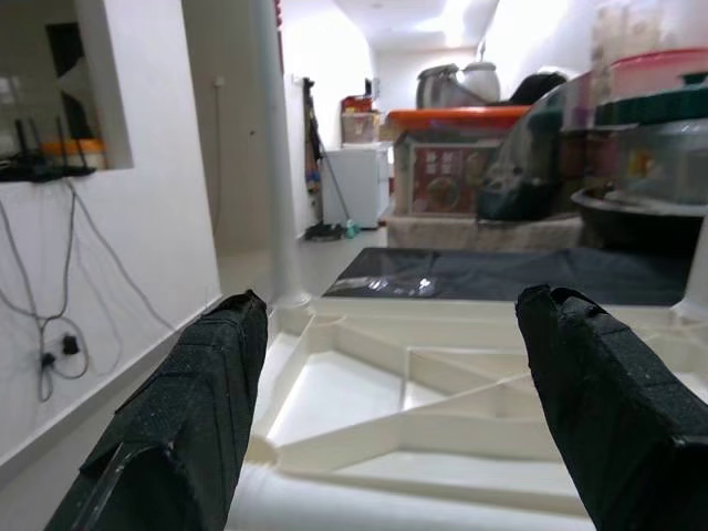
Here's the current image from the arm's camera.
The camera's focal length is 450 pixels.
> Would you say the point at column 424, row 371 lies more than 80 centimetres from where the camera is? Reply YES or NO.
NO.
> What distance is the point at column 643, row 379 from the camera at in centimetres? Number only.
6.8
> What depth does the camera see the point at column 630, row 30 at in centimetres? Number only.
128.9
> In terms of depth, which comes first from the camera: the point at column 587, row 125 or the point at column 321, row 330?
point at column 321, row 330
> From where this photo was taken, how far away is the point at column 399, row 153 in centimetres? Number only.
124.5
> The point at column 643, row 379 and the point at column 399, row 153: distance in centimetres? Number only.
122.1
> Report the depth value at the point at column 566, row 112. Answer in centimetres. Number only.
118.3
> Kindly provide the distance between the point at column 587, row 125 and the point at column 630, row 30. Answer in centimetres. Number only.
33.7
